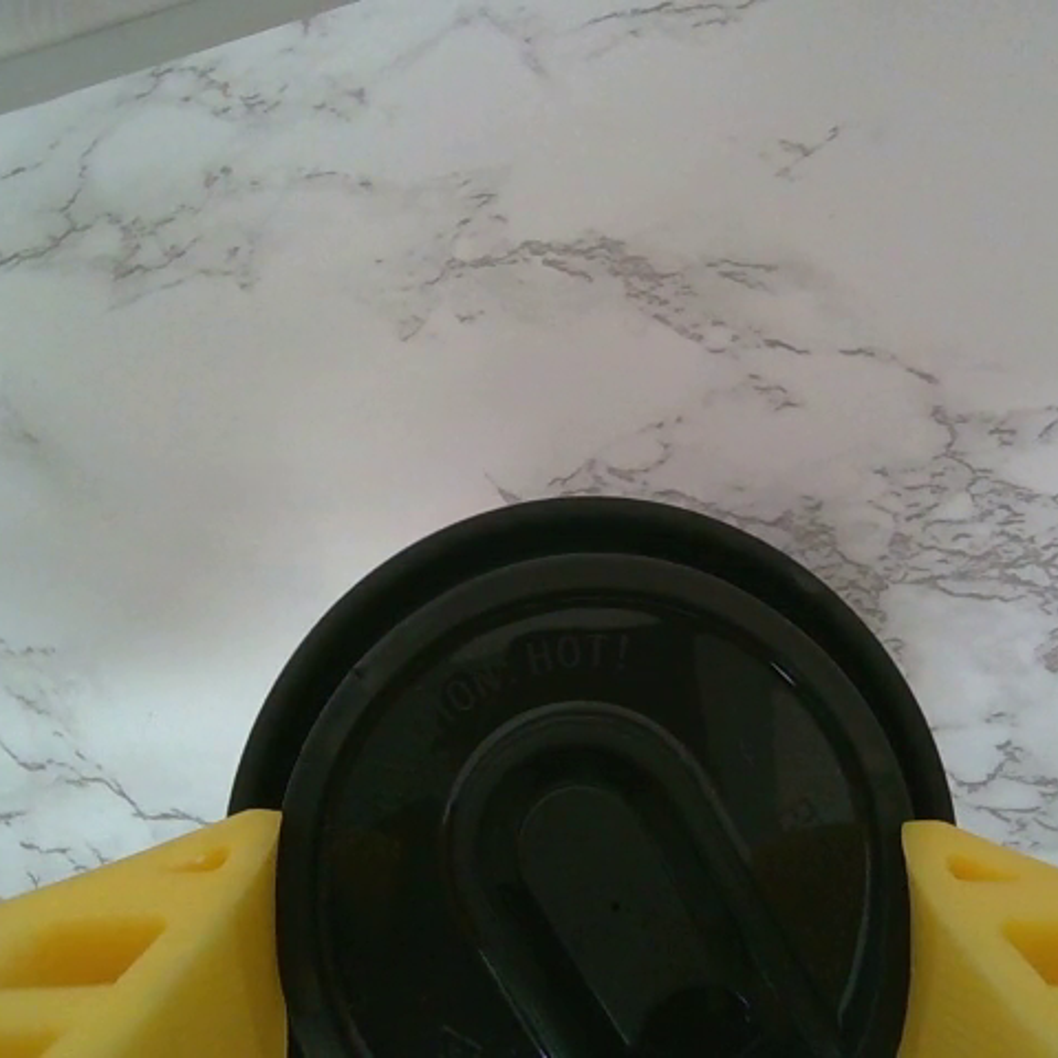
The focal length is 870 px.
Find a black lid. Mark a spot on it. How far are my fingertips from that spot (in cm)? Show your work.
Where the fingertips would meet: pixel (589, 871), depth ≈ 9.3 cm
Black lid: pixel (596, 765), depth ≈ 9.3 cm
Forward = object depth − fingertip depth = 9.3 − 9.3 = 0.0 cm
Right of the fingertips ≈ 0.1 cm
Down from the fingertips ≈ -1.1 cm
Distance = √(forward² + right² + down²) = √(0.0² + 0.1² + (-1.1)²) = 1.1 cm
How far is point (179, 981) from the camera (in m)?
0.069
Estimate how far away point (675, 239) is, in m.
0.189
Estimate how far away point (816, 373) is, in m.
0.179
